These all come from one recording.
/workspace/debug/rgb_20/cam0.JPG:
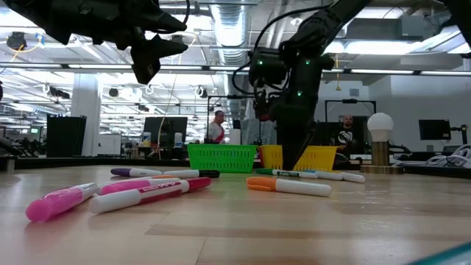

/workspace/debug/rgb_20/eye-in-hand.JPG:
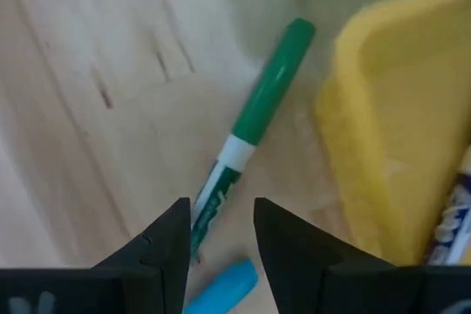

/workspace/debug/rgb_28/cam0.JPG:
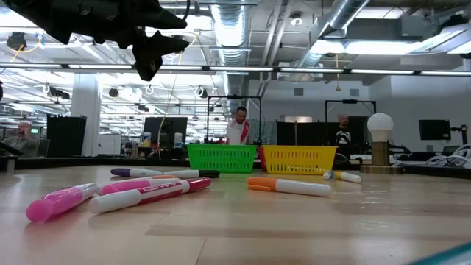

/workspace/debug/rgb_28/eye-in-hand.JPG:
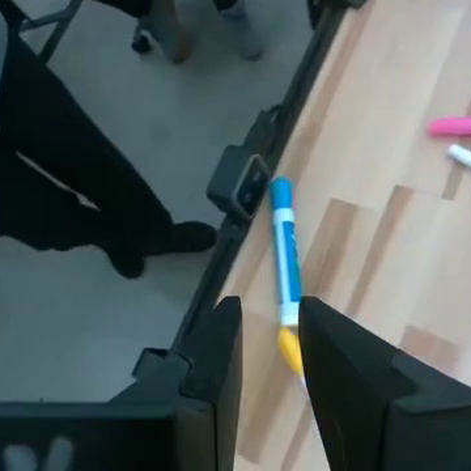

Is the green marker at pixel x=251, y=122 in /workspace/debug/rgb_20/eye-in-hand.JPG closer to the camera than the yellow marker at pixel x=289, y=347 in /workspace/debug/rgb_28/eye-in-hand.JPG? Yes
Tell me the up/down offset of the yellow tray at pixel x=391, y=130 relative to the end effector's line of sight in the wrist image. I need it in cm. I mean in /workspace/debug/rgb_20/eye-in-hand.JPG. up: 2.7
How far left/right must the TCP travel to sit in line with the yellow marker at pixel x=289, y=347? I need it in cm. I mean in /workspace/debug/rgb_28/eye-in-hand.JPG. right: 3.5
